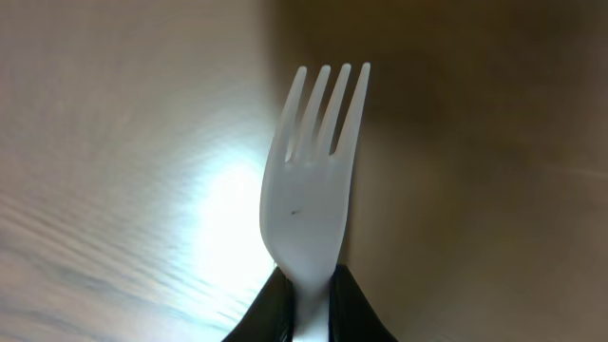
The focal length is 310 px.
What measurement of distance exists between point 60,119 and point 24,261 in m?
0.089

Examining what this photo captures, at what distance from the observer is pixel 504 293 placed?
0.192 meters

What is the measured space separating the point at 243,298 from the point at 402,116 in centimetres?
13.6

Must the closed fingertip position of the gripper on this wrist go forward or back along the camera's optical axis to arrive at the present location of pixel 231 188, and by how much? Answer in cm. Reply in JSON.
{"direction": "forward", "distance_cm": 6.1}

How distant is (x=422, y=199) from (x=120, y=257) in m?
0.168

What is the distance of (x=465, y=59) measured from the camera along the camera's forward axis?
5.48 inches

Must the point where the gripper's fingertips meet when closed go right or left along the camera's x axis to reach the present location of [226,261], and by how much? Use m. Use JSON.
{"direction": "left", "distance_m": 0.043}

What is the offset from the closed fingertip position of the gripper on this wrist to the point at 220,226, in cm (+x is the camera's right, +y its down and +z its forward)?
(-4.4, -0.5, 6.8)

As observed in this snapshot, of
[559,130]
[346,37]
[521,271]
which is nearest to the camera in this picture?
[346,37]

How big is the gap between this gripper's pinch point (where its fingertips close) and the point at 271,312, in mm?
32

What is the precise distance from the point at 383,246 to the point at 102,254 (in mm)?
155

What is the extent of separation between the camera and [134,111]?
0.141 metres

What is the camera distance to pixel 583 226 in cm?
17.6

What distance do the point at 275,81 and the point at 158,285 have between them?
0.438 feet

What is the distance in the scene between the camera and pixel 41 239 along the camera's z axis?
163 millimetres

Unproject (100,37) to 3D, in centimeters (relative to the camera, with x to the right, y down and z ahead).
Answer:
(-8.7, -5.7, 12.9)

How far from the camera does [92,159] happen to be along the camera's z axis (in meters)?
0.148

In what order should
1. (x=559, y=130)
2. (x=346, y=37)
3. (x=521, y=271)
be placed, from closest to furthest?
(x=346, y=37)
(x=559, y=130)
(x=521, y=271)

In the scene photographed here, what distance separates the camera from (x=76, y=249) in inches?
6.54

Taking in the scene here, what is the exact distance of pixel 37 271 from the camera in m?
0.170

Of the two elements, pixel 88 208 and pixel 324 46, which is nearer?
pixel 324 46

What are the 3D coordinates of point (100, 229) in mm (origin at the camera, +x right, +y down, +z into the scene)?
(-109, 30, 162)

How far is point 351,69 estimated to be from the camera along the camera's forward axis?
138 millimetres

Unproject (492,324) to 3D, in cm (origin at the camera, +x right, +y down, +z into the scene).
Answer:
(12.3, 10.1, 20.1)

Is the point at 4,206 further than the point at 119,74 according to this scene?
Yes
